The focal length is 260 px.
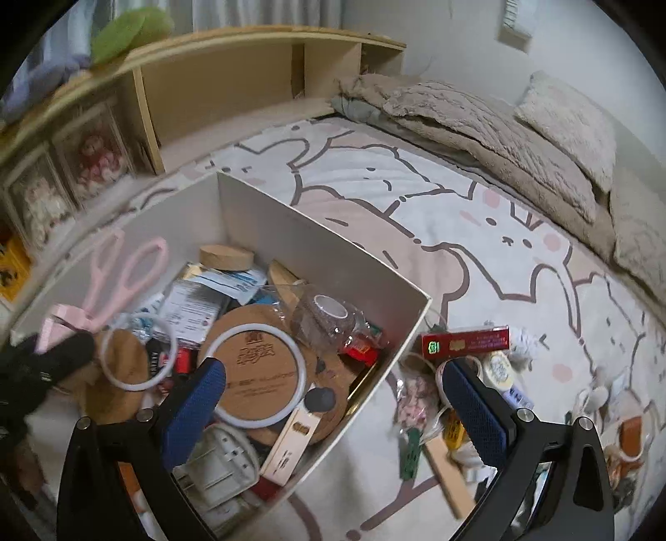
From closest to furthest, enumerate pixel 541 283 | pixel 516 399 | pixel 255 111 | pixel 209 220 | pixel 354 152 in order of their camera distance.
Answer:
pixel 516 399 < pixel 209 220 < pixel 541 283 < pixel 354 152 < pixel 255 111

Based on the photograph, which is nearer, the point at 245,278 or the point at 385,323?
the point at 385,323

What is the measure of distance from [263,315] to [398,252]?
0.23 m

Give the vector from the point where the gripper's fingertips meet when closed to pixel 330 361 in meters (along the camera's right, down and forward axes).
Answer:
(-0.005, 0.022, 0.066)

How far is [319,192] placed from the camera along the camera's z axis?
427mm

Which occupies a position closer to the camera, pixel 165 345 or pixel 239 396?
pixel 239 396

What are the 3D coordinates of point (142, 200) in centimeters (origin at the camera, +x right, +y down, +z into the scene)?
(-35.9, -16.0, 35.9)

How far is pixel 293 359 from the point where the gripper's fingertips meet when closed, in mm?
68

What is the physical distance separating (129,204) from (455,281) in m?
0.57

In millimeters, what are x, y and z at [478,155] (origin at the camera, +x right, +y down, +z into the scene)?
(362, -332, 516)

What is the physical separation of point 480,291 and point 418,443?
0.23 metres

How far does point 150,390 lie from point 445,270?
0.38m

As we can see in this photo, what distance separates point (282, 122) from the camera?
1.902 feet

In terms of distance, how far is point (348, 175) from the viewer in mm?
466

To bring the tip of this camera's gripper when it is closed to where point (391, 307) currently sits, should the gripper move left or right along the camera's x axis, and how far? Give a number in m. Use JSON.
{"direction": "right", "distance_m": 0.044}

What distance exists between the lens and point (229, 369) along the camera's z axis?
179 mm

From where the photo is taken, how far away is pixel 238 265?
27.2cm

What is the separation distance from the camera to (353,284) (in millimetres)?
221

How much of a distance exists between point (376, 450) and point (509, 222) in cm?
48.0

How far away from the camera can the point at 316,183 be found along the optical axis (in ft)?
1.45

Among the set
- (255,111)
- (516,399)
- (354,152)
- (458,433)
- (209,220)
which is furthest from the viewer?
(255,111)

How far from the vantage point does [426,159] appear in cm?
54.0

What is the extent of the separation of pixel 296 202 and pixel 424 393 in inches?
13.43

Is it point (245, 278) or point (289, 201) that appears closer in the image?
point (245, 278)

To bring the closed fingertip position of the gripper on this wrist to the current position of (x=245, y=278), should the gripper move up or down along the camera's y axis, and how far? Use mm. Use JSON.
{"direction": "up", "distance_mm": 46}

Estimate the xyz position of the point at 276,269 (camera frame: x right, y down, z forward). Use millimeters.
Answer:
(-63, -18, 271)

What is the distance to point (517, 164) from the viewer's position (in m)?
0.48
